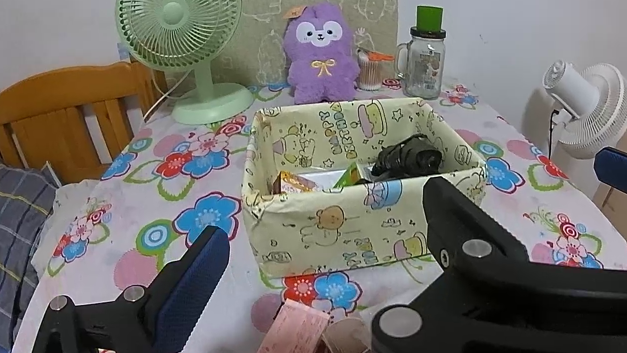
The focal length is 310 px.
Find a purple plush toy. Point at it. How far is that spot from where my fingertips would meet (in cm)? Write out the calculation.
Where the fingertips would meet: pixel (349, 222), depth ≈ 13.1 cm
Purple plush toy: pixel (318, 41), depth ≈ 56.0 cm
Ahead = object depth - fingertip depth = 56.0 - 13.1 = 42.9 cm
Right of the fingertips ≈ -6.1 cm
Down from the fingertips ≈ -22.5 cm
Total distance = sqrt(ahead^2 + right^2 + down^2) = sqrt(42.9^2 + (-6.1)^2 + (-22.5)^2) = 48.8 cm
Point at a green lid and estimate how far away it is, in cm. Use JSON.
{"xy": [429, 17], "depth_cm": 53.8}
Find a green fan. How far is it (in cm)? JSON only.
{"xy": [178, 1], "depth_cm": 36.7}
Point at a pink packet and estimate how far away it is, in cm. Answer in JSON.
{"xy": [287, 349], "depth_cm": 18.4}
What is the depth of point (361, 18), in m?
0.65
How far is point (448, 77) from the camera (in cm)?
74.1
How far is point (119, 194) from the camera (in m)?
0.33
